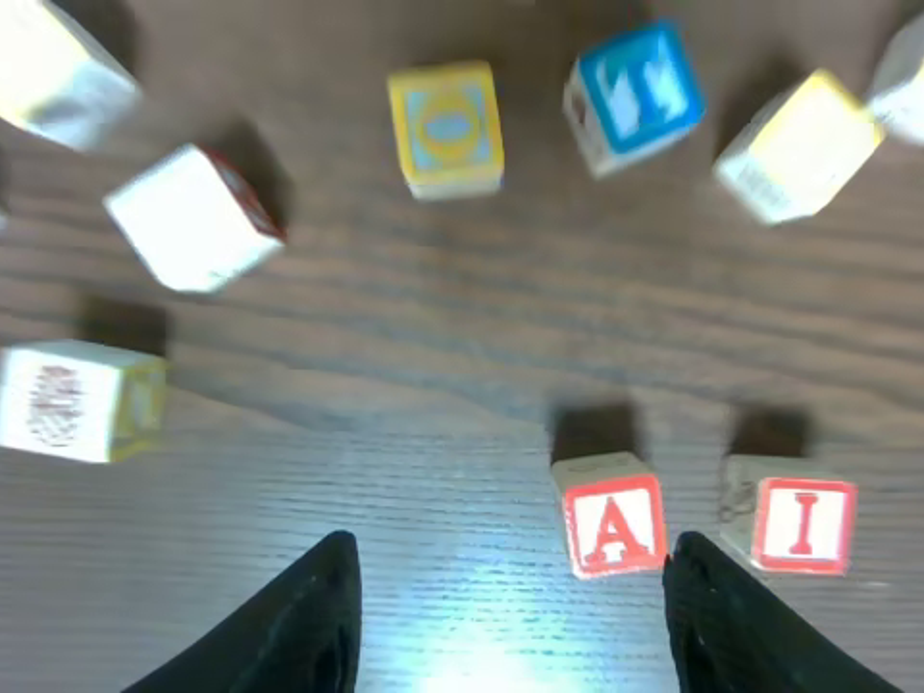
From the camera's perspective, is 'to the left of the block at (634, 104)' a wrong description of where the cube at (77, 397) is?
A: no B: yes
A
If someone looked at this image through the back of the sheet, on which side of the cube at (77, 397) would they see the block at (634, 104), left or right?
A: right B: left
B
